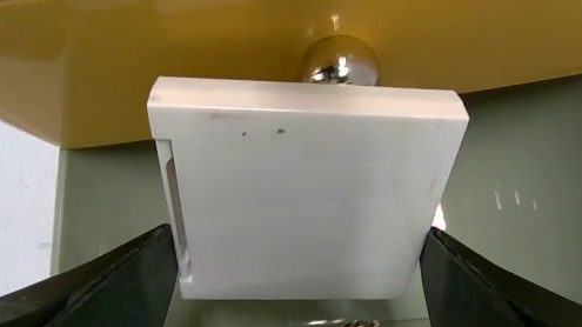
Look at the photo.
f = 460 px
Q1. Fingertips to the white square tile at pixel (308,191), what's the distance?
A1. I estimate 32 millimetres.

